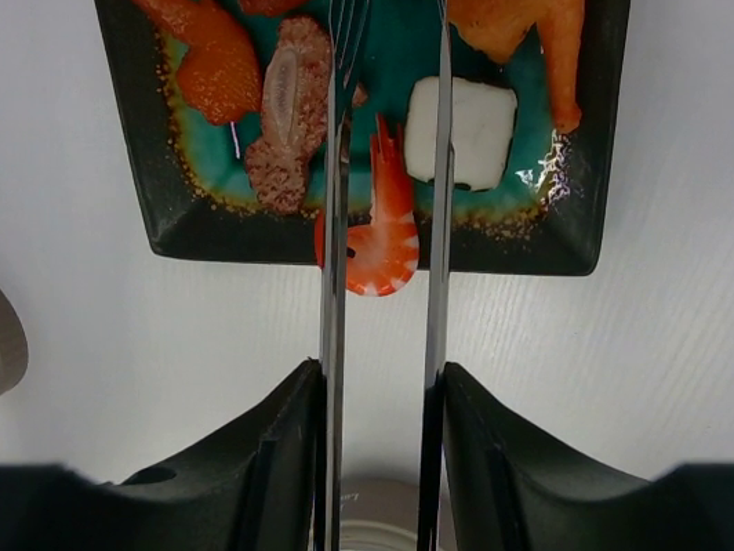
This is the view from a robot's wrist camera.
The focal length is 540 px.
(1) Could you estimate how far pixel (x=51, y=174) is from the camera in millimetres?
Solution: About 299 millimetres
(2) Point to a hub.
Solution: I can't tell, because I don't see any hub.
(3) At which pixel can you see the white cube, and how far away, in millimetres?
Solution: (x=461, y=131), 204 millimetres
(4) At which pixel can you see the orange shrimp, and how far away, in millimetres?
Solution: (x=384, y=242), 230 millimetres
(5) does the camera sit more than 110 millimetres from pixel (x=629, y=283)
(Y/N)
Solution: Y
